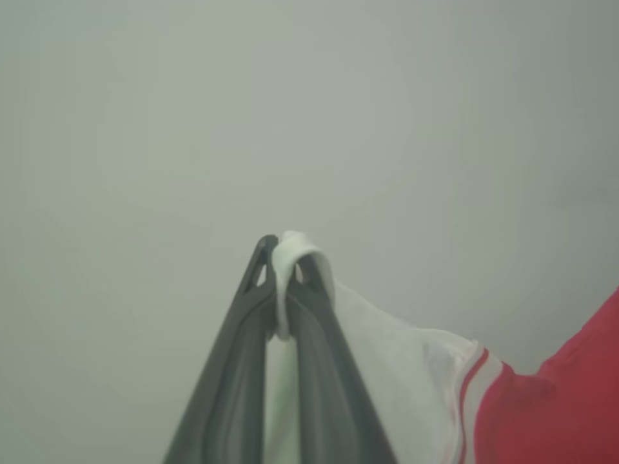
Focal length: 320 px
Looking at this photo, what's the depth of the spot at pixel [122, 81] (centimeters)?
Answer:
32.7
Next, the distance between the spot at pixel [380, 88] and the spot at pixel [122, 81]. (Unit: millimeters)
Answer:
295
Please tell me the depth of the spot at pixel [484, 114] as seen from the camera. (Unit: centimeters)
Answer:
39.0
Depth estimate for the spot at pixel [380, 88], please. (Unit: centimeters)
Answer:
37.6
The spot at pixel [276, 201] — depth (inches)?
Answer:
14.3
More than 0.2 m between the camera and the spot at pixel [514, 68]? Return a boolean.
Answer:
True
